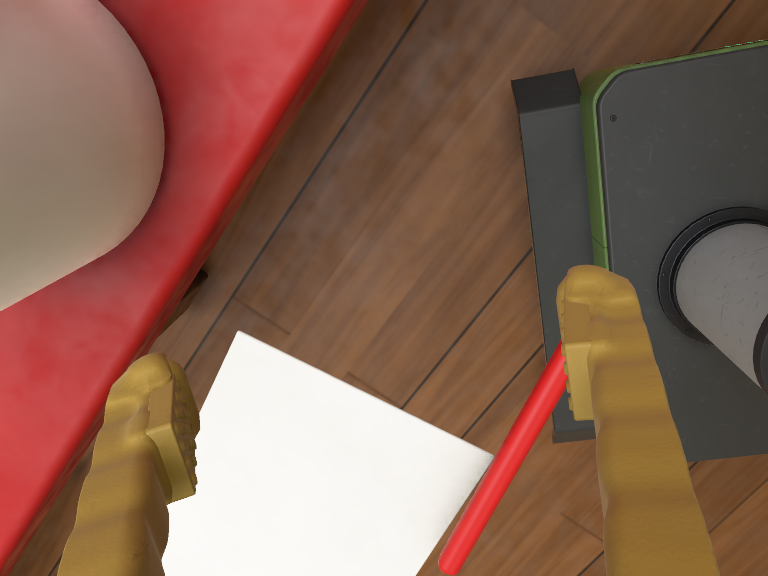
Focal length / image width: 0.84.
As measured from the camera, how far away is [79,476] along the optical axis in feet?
4.488

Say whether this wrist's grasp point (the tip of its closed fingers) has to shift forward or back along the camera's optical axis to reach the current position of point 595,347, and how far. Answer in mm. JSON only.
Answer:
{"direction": "back", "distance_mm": 43}

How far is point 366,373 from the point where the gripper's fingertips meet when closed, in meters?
1.081

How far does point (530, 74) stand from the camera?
3.456ft

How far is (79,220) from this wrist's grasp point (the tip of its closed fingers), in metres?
0.182

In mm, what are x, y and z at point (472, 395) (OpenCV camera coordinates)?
(169, 206, 1241)

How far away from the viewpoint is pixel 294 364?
401mm

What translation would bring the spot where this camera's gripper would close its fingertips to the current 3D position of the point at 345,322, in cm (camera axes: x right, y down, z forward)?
(-6.9, 4.8, 104.1)

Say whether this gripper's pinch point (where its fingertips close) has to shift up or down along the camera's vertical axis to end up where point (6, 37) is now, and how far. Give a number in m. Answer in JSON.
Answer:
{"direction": "up", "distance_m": 0.109}

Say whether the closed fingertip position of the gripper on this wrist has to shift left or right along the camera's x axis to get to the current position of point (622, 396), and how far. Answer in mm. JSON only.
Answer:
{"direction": "right", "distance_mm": 43}

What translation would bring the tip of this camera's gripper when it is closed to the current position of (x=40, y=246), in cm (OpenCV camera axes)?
(-13.7, -3.4, 9.1)

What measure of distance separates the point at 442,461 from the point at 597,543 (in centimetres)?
107.6

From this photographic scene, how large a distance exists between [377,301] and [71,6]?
91.6 cm

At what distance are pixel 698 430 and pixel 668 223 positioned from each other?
32.2 centimetres

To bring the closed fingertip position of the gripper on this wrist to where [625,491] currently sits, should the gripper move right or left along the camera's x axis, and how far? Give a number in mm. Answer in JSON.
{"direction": "right", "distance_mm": 36}

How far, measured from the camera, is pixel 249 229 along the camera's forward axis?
117.1cm

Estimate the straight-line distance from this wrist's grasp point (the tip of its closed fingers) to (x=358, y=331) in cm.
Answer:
104.8

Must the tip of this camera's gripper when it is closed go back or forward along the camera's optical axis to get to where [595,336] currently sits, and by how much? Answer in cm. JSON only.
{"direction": "back", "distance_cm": 4.1}

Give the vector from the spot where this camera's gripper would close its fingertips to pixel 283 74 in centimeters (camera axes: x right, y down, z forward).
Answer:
(-5.1, -13.2, 17.7)

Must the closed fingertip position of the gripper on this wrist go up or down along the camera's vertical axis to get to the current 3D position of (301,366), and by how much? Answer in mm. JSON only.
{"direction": "down", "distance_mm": 32}
